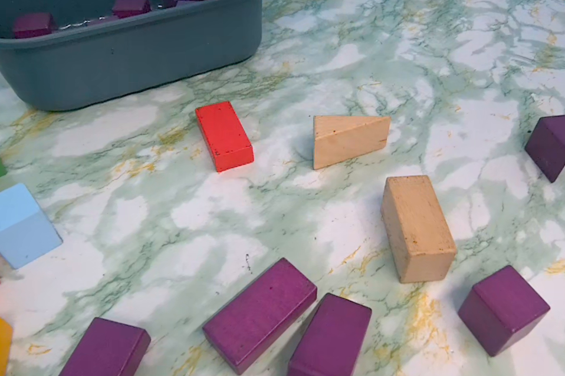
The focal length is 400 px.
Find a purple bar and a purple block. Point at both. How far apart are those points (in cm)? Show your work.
Purple bar: at (327, 350), depth ≈ 19.9 cm
Purple block: at (245, 328), depth ≈ 20.9 cm
Offset in the image plane ≈ 4.4 cm
Depth offset = 20.9 − 19.9 = 1.0 cm
Straight-line distance = √(offset in the image plane² + depth offset²) = √(4.4² + 1.0²) = 4.5 cm
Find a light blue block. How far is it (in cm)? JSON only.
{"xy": [13, 222], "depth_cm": 22.6}
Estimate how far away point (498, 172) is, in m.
0.31
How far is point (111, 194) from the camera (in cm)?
28.3
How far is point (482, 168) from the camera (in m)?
0.31
